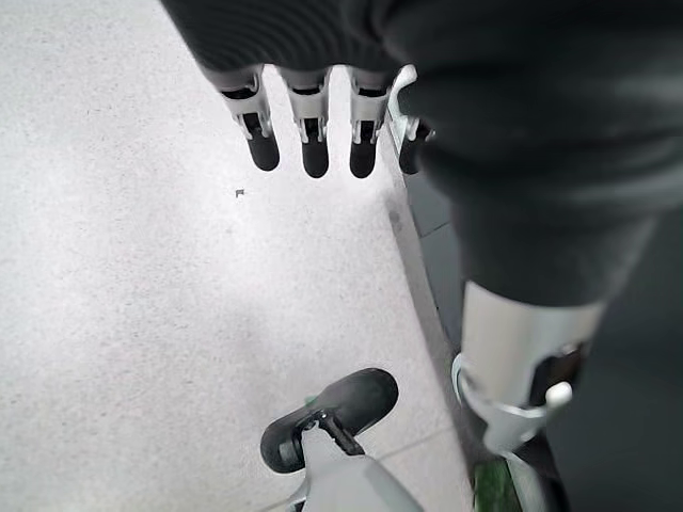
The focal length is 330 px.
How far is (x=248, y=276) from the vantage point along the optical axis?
47.2cm

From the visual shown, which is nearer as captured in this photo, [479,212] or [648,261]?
[479,212]

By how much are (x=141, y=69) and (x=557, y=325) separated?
0.66 m

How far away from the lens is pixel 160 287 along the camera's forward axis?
44.5 cm

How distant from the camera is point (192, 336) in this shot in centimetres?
43.8

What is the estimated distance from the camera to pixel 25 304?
409 mm

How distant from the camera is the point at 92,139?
0.47 meters

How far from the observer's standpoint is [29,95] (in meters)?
0.46

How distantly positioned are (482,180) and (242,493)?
1.567ft

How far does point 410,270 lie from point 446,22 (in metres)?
0.49

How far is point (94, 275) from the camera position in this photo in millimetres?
433

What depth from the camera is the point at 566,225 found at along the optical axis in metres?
0.06

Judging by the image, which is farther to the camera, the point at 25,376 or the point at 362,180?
the point at 362,180

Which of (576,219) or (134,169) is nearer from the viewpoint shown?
(576,219)

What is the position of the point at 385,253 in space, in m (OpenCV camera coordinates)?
(0.059, -0.035, 0.531)

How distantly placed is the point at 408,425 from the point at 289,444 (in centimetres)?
17.1

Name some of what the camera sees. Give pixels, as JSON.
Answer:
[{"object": "dark grey panel", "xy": [440, 233]}, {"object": "pale speckled floor", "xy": [139, 320]}]

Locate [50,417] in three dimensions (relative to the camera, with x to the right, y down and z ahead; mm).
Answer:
(-345, 165, 387)
